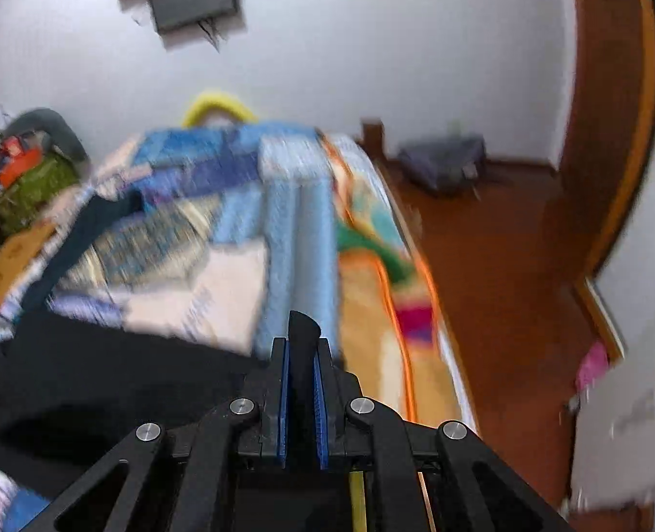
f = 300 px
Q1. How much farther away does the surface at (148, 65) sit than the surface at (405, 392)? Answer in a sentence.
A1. I'd say 793 mm.

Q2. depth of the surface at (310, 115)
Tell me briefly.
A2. Roughly 1398 mm.

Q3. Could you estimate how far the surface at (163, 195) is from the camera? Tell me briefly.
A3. Maybe 586 mm.

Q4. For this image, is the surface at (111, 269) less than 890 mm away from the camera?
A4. Yes.

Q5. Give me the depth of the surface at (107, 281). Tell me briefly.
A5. Somewhere near 354 mm.

